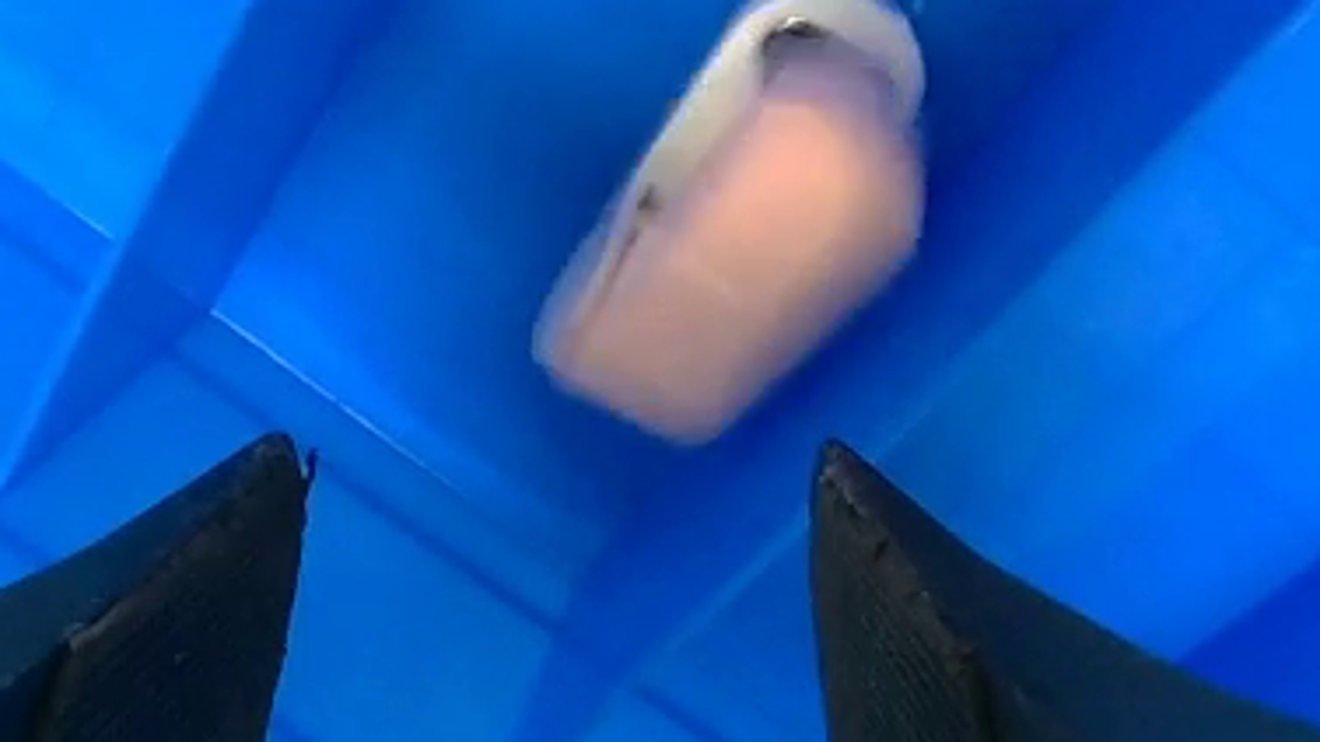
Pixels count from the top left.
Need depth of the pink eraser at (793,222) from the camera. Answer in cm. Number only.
14.6
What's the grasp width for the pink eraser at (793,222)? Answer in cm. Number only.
2.4
